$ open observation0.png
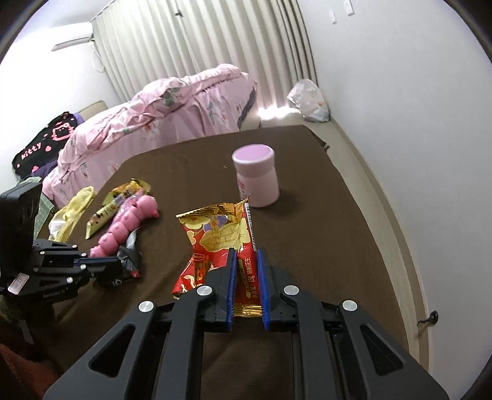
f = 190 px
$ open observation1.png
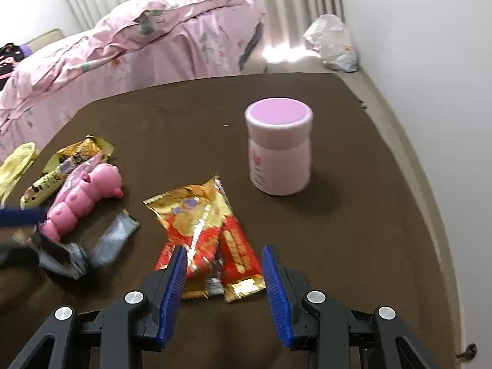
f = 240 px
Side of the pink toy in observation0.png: left.
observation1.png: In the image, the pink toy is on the left.
